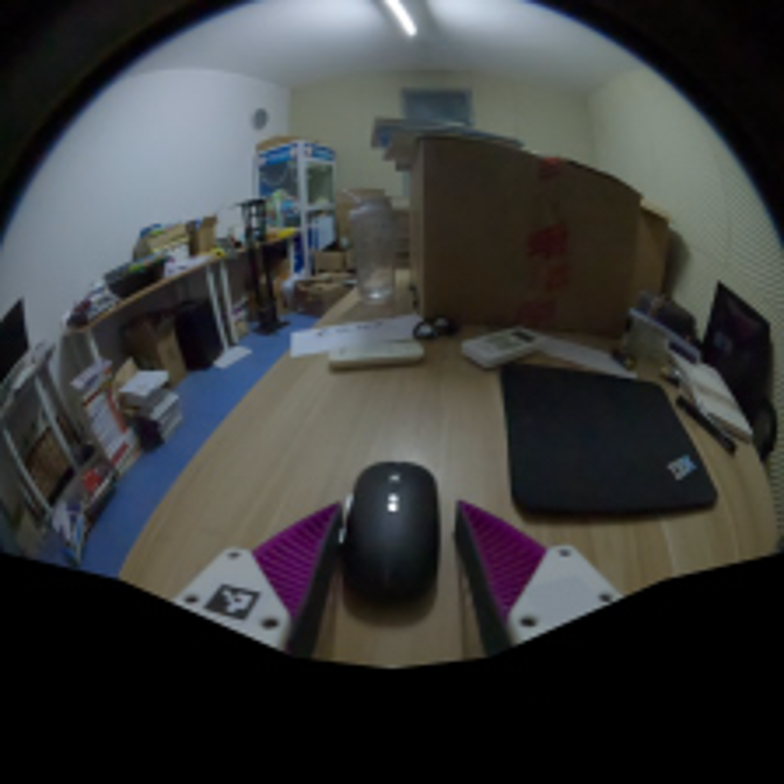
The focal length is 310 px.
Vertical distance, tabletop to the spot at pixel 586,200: 0.246 m
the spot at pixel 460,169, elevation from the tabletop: 0.254 m
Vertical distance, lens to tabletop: 0.180 m
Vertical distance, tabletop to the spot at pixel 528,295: 0.062 m
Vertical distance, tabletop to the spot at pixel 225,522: 0.000 m
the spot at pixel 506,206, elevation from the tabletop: 0.203 m
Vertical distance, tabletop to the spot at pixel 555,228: 0.183 m
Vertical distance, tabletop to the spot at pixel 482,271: 0.096 m
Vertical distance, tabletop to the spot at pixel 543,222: 0.189 m
